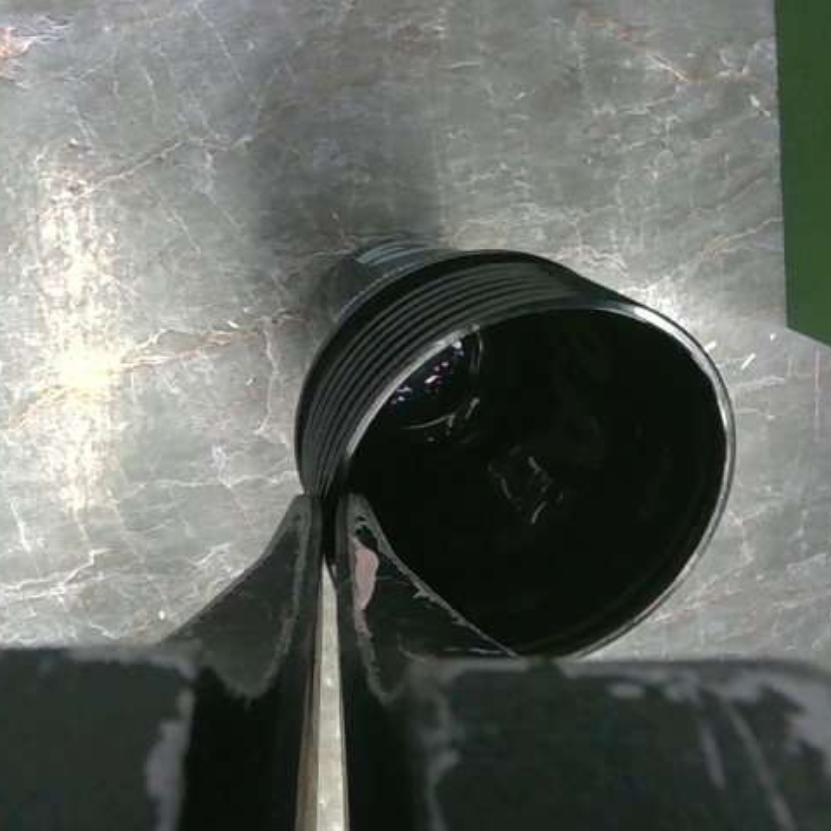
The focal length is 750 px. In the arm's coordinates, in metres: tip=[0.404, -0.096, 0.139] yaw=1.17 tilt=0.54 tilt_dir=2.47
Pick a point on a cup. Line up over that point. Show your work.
Cup: at (520, 450)
Spot straight below the gripper: (275, 346)
Gap right in the picture ≈ 0.061 m
Gap up in the picture ≈ -0.012 m
Picture right, in the arm's axes = (cos(yaw), sin(yaw)) = (cos(1.17), sin(1.17)) = (0.390, 0.921)
Picture up, in the arm's axes = (-sin(yaw), cos(yaw)) = (-0.921, 0.390)
Move = gap right * picture right + gap up * picture up = 0.061 * (0.390, 0.921) + (-0.012) * (-0.921, 0.390) = (0.035, 0.052) m
New position = tip + move = (0.404, -0.096) + (0.035, 0.052) = (0.439, -0.044) m
Length of the move = sqrt(0.035^2 + 0.052^2) = 0.063 m
Already lined up (within 0.02 m)? 0.063 >= 0.02, so no
